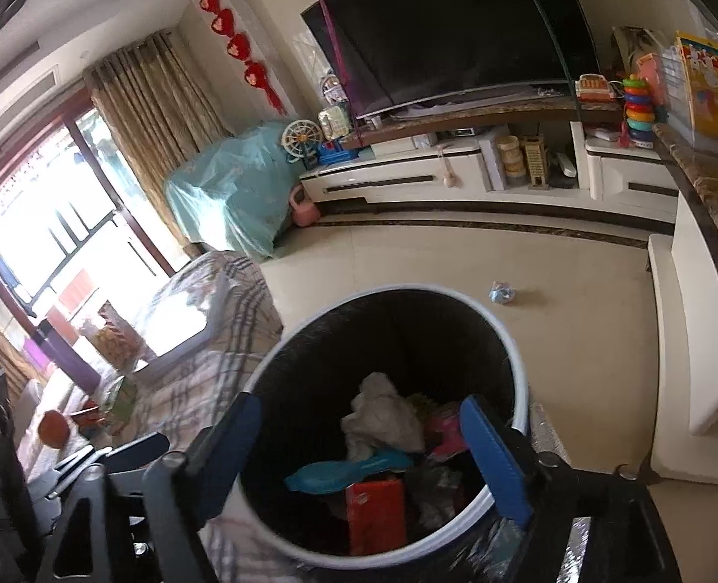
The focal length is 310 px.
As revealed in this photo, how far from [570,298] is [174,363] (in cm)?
93.8

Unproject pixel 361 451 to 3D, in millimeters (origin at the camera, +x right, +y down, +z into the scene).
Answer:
(2, 138, 244)

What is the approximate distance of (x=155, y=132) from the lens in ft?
6.31

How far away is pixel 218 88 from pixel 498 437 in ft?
10.19

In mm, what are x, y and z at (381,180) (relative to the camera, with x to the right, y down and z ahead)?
(108, -544, 1456)

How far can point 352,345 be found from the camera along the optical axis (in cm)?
26.6

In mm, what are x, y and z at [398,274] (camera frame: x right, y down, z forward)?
(151, -68, 1192)

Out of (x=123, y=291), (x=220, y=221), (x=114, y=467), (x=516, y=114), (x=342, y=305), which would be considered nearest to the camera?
(x=114, y=467)

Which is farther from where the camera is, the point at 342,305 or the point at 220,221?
the point at 220,221

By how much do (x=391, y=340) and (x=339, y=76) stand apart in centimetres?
148.6

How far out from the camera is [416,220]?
1438 millimetres

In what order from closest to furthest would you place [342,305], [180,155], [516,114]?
[342,305] → [516,114] → [180,155]

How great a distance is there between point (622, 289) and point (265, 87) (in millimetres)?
2231

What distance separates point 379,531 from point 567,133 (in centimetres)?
138.9

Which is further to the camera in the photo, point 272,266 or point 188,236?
point 188,236

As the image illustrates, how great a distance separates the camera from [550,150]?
1.02 metres

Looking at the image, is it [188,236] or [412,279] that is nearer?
[412,279]

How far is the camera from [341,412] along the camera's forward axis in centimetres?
27.3

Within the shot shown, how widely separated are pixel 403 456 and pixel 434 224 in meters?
1.23

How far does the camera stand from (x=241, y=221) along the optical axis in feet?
5.58

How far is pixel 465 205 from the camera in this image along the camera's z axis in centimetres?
126.5

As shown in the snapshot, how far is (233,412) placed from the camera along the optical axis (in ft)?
0.30

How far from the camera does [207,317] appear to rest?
1.233ft
